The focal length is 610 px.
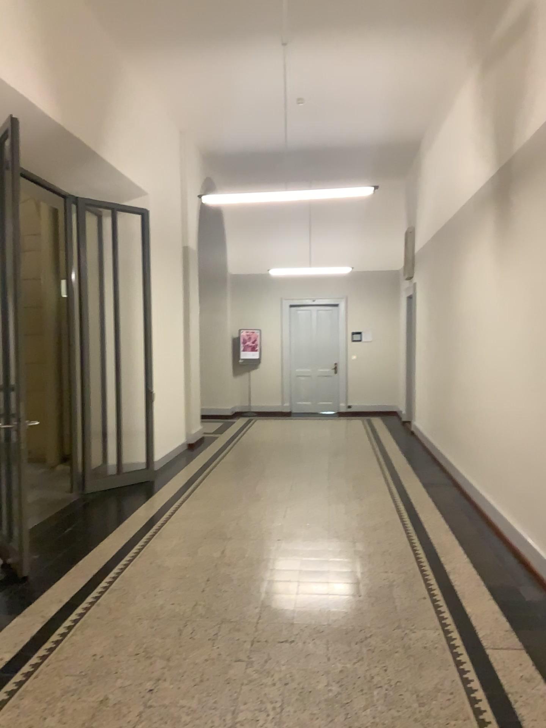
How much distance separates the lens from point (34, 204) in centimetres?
443

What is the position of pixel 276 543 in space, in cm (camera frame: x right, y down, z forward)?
(3, 143, 465)

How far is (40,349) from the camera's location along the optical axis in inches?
173

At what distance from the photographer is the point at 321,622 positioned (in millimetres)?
3385

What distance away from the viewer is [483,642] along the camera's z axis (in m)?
3.18

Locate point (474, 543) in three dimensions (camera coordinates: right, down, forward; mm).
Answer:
(1538, 1417, 4602)

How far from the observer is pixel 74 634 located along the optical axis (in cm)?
330

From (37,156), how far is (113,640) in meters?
3.42

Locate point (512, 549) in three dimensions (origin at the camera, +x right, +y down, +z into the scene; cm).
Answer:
(177, 142, 448)

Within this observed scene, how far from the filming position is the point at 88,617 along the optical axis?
3.49 m

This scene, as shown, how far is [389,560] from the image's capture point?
430cm

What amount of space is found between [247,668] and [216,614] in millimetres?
590

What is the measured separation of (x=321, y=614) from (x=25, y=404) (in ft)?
8.04

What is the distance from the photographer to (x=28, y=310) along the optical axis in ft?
13.7

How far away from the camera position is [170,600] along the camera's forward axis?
370 centimetres
